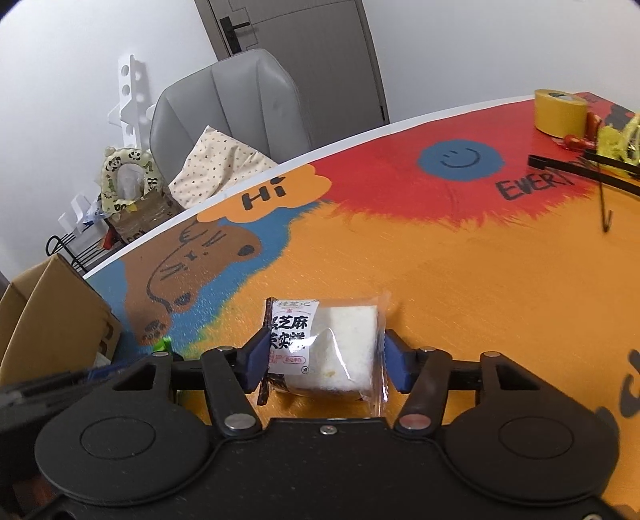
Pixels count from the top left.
What is the true 3D distance from point (360, 363) to the desk at (459, 280)? No need to be exact. -> Best guess: 4 inches.
How far away does the desk at (459, 280) sit from the point where this was shot? No need to be exact. -> That's 7 inches.
How far does the sesame cake packet at (326, 348) lie from the point of view of this shot? No need to be exact. -> It's about 5 inches away.
How far is point (360, 363) from where the picture was taken? No need to be exact. -> Roughly 5 inches from the viewpoint.
Point (279, 100) closer than 44 inches to the lens? (Y/N) -> Y
